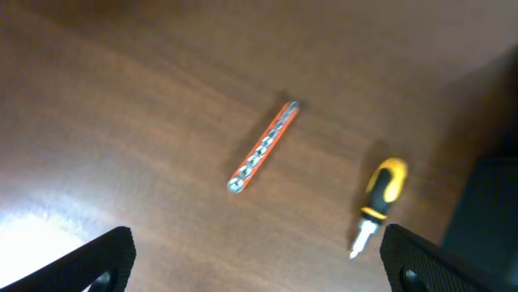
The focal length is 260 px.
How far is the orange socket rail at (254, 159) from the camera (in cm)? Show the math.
Actual size ≈ 12.4 cm
Edges: (231, 191), (297, 101)
Apparent size = sqrt((297 - 231)^2 + (191 - 101)^2) = 112 px
Depth = focal length * actual size / apparent size = 260 * 12.4 / 112 = 28.8 cm
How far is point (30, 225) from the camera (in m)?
0.293
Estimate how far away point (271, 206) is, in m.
0.302
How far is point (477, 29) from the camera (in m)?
0.329
